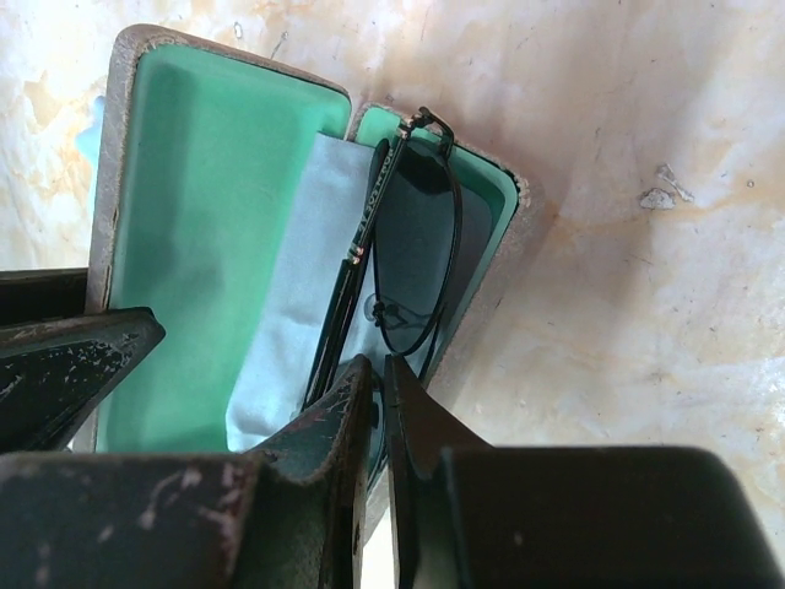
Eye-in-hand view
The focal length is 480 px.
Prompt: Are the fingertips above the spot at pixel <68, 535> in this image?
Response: Yes

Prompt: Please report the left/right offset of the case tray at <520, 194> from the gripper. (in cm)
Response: Right 3.6 cm

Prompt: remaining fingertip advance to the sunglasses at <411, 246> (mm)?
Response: 23 mm

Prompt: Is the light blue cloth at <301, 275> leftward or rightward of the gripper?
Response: Left

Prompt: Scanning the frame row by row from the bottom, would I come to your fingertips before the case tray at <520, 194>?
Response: Yes

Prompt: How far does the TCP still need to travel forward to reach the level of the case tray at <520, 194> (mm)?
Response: 16 mm

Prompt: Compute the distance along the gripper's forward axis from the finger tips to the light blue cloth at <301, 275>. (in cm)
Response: 3.2 cm

